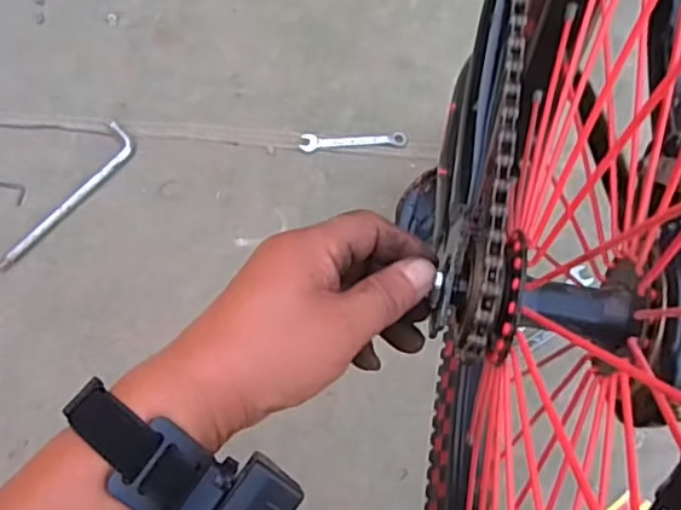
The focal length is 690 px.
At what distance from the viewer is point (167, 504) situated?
27.3 centimetres

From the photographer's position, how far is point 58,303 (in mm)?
839

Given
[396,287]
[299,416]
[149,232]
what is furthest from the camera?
[149,232]

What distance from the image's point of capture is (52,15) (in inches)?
39.47

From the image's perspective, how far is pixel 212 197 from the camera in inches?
35.60

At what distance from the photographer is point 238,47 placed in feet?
3.247

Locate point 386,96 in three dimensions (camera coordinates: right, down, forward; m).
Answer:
(0.059, -0.217, 0.954)

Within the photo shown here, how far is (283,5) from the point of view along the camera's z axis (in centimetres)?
102.0

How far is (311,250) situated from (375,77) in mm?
699

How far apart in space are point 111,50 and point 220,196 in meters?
0.287

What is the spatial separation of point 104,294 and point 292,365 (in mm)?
625

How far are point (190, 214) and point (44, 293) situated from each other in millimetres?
210

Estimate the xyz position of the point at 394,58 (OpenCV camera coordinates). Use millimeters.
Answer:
(73, -275, 979)

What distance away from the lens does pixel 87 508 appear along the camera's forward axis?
25.6 centimetres

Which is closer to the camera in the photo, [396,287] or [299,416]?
[396,287]

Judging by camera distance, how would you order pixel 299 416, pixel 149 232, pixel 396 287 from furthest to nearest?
pixel 149 232 > pixel 299 416 > pixel 396 287

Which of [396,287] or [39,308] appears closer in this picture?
[396,287]

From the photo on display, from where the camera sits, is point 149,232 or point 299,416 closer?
point 299,416

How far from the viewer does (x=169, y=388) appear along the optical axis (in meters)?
0.278

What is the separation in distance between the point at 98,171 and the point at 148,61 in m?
0.187

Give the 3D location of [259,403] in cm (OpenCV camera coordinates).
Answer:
(-3.6, 6.4, 29.3)

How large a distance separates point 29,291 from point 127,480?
2.158 ft

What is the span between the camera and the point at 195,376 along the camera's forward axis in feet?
0.921
